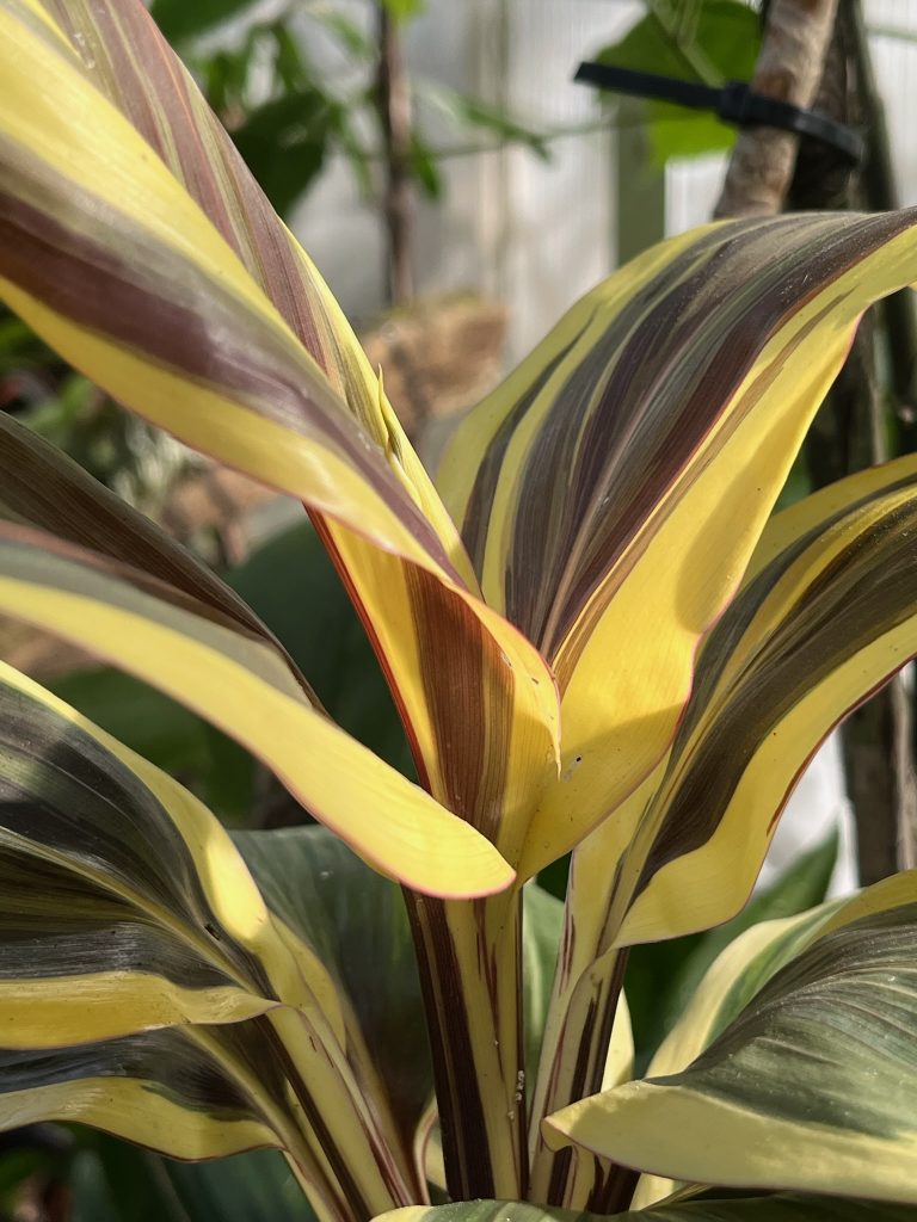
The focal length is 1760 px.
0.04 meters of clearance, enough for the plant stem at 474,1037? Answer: Yes.
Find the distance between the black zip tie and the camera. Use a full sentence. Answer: In camera coordinates, the black zip tie has a depth of 0.59 meters.
